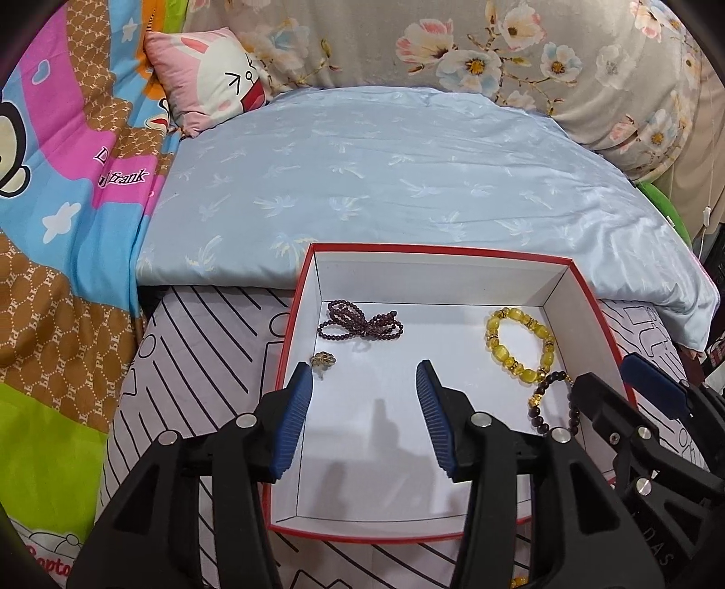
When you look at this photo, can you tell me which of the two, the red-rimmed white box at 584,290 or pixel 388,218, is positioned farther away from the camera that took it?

pixel 388,218

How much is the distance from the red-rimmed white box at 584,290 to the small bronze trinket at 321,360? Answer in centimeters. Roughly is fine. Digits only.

22

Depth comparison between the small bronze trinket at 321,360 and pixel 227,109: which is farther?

pixel 227,109

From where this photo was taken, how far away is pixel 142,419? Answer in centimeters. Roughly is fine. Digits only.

16

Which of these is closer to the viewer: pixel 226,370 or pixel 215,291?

pixel 226,370

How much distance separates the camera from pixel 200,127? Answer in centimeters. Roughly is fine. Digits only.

50

